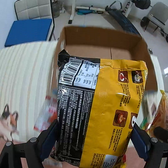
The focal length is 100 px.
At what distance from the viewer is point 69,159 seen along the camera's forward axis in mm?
86

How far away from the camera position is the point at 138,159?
281mm

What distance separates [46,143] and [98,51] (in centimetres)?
42.3

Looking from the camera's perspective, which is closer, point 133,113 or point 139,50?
point 133,113

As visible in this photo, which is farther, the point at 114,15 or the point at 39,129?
the point at 114,15

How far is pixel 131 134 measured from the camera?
0.277 feet

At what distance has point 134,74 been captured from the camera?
10.1 centimetres

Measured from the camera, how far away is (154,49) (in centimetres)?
155.5

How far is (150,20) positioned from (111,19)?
2.812 ft

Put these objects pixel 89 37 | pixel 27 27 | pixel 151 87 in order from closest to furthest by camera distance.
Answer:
pixel 151 87, pixel 89 37, pixel 27 27

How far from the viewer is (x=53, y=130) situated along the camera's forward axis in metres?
0.085

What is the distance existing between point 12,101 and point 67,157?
0.388 m

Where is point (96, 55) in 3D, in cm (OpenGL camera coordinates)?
(5.4, 12.6, -41.9)

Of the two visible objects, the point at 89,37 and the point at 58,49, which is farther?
the point at 89,37

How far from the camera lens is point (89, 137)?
86mm

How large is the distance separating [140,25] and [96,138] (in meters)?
2.632

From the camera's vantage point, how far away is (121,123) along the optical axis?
0.086 meters

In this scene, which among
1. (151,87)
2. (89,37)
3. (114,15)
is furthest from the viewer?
(114,15)

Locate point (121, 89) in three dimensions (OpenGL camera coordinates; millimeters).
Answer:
(38, -5, -93)

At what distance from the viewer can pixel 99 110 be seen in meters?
0.089

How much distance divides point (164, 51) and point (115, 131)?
2.506m

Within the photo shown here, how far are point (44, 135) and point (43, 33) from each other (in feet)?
2.977

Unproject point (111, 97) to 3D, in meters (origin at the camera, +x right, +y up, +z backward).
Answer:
(0.027, -0.013, -0.090)
